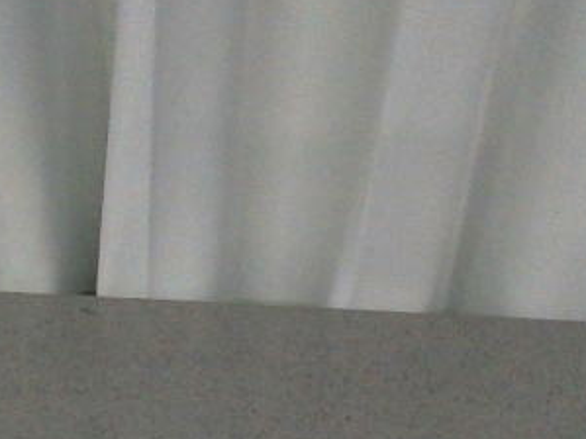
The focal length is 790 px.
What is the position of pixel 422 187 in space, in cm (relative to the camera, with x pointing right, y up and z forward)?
(9.8, 2.3, 62.9)

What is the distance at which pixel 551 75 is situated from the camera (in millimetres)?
604

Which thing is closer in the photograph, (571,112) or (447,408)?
(447,408)

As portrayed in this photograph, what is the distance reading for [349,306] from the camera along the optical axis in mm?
678

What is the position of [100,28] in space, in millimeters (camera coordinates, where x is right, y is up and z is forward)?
(-145, 143, 596)

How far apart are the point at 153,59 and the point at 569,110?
0.998ft

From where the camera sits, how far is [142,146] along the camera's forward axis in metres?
0.59

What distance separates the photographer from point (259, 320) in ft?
2.13

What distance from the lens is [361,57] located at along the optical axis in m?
0.60

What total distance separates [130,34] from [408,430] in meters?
0.33

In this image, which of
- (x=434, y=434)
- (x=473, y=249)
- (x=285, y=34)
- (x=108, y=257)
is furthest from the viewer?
(x=473, y=249)

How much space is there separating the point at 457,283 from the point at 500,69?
187 mm

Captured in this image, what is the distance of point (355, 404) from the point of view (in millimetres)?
555

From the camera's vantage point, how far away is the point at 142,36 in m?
0.55

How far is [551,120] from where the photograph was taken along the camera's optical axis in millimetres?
616

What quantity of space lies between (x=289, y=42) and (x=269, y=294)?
21.6 centimetres

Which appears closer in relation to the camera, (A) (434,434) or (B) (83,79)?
(A) (434,434)

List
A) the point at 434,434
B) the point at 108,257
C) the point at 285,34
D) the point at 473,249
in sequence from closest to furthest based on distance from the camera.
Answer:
1. the point at 434,434
2. the point at 285,34
3. the point at 108,257
4. the point at 473,249

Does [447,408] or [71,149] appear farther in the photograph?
[71,149]

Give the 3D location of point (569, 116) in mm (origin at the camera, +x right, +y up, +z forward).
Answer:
(200, 73, 611)

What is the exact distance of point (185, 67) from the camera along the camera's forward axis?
57.3 centimetres

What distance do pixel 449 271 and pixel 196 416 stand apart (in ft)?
0.87

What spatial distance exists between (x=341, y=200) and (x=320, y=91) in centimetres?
9.1
